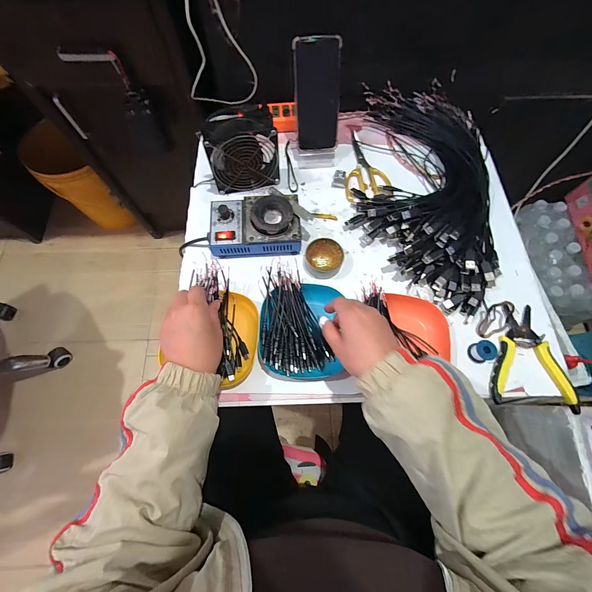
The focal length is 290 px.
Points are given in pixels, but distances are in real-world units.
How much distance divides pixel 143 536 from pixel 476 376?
0.458 metres

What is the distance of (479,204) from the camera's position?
482 mm

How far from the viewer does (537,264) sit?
33.07 inches

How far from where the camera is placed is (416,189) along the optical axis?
544mm

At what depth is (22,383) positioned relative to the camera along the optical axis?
88.7 centimetres

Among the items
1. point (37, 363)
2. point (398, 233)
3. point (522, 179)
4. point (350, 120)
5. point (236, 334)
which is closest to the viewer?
point (236, 334)

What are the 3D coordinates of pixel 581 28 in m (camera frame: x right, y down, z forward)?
(0.556, -0.522, 0.560)

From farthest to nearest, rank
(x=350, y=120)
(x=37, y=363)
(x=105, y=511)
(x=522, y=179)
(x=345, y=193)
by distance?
1. (x=37, y=363)
2. (x=522, y=179)
3. (x=350, y=120)
4. (x=345, y=193)
5. (x=105, y=511)

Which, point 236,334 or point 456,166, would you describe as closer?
point 236,334

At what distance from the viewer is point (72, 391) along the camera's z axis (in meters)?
0.919

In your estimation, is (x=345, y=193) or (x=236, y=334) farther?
(x=345, y=193)

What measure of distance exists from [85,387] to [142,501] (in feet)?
2.765

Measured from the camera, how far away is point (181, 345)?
334mm

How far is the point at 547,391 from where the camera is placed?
0.423 m

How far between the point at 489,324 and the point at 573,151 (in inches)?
23.61

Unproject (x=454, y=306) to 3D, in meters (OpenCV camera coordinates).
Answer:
(0.253, 0.016, 0.458)

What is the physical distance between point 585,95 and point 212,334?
869 millimetres

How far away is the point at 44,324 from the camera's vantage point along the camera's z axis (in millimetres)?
955

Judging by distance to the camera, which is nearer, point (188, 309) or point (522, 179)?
point (188, 309)

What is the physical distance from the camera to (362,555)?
25.8cm

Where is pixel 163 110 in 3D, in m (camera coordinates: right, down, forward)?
(-0.277, -0.389, 0.600)

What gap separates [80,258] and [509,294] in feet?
4.271

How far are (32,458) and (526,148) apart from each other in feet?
5.228
